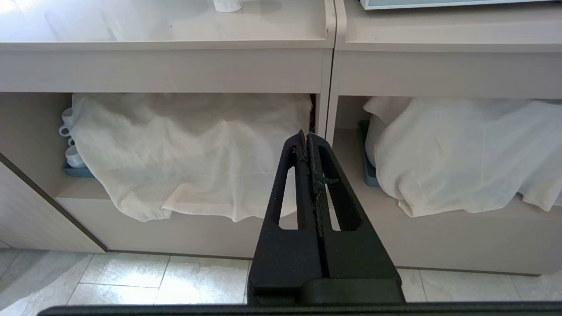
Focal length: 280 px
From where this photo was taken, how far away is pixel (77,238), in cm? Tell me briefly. In this image, the depth of pixel (77,238) is roughly 105.1 cm.
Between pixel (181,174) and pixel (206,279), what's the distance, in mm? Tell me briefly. The straight-line distance between pixel (181,174) and pixel (206,279) is 479 mm.
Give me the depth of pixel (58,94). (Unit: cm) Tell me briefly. Relative to the camera, pixel (58,94) sits at a depth of 89.0 cm.
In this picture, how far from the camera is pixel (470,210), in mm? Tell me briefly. Along the camera's viewing axis, pixel (470,210) is 782 mm out.
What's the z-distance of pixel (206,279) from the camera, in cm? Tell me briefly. Pixel (206,279) lies at roughly 108.2 cm from the camera.
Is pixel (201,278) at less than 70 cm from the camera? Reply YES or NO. NO
